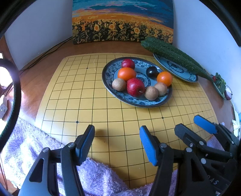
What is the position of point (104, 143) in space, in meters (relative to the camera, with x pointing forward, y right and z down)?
(0.118, -0.017, 0.056)

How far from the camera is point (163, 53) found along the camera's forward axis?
215mm

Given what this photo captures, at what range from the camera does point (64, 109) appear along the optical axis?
140 millimetres

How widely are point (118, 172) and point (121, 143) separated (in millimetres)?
42

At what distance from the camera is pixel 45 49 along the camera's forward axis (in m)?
0.280

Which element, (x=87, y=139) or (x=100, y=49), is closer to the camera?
(x=87, y=139)

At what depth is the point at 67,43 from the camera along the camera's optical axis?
0.312 m

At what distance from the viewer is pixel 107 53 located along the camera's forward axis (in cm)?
25.0

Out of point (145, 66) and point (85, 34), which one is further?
point (85, 34)

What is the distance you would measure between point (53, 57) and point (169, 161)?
1.288 feet

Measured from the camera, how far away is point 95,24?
0.265 metres

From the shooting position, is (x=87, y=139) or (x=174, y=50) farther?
(x=174, y=50)

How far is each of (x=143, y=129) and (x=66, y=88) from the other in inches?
6.27

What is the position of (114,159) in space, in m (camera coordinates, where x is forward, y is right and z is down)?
(0.106, -0.002, 0.075)

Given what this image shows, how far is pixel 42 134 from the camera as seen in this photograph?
0.336 feet

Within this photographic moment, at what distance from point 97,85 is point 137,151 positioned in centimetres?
13.7

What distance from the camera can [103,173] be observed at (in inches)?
3.50
